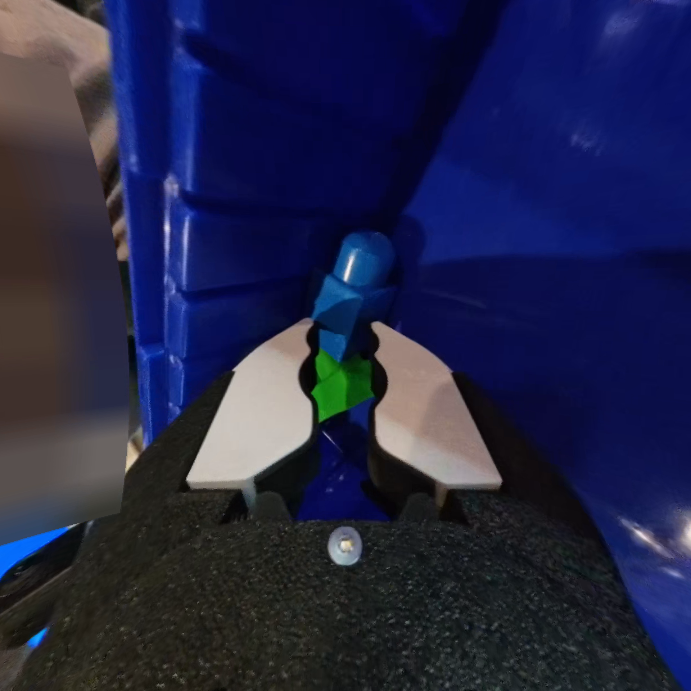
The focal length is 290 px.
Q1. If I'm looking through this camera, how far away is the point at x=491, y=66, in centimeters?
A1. 10.2 cm.

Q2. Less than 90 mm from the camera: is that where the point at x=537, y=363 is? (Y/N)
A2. N.

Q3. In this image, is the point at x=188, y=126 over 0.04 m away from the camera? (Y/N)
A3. Y.

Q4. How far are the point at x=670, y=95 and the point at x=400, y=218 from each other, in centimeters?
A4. 8.6 cm.

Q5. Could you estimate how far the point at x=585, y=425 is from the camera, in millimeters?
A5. 118 mm.

